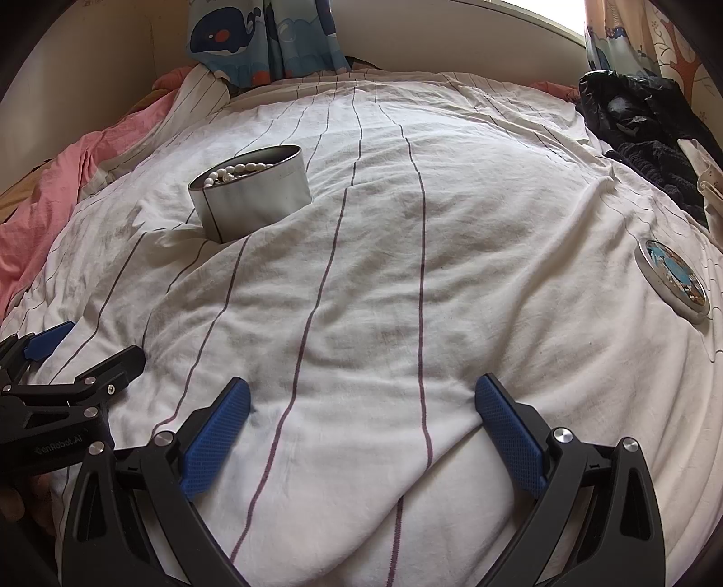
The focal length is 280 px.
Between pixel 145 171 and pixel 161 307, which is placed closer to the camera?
pixel 161 307

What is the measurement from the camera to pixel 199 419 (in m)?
0.08

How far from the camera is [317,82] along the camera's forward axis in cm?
60.0

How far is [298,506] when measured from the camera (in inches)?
2.62

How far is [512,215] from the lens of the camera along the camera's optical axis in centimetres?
17.0

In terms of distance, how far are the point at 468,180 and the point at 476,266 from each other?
0.09m

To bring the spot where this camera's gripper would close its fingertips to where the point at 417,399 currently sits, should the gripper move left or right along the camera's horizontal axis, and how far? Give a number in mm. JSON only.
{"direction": "right", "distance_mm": 20}

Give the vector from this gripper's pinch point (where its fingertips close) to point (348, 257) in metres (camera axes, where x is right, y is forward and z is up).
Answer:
(-0.009, 0.027, 0.063)

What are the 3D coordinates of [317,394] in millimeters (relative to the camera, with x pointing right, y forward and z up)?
(-19, 110, -38)

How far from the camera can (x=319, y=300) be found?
14.2 cm

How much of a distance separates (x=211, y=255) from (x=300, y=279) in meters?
0.08

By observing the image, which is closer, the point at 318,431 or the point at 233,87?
the point at 318,431

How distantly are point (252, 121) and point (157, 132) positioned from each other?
0.25 metres

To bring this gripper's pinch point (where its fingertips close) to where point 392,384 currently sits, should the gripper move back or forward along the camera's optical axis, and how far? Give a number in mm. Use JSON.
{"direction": "back", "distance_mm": 20}

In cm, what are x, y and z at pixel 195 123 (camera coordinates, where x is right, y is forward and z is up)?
(-44.8, 52.7, 48.0)

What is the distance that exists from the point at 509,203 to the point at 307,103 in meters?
0.61

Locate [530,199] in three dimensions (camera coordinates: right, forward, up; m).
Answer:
(0.135, 0.184, 0.084)

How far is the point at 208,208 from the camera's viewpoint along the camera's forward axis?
169 millimetres

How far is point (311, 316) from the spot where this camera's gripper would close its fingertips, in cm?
4.1

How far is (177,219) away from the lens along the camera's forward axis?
0.700 feet

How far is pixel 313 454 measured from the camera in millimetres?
84

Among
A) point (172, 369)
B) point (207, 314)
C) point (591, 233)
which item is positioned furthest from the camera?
point (591, 233)

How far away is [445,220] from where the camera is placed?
167 mm

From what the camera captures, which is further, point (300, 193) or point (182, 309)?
point (300, 193)

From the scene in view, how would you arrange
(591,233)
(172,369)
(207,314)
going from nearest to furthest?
(172,369) → (207,314) → (591,233)

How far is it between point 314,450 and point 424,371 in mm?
55

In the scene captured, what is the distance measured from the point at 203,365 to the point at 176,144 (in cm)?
63.3
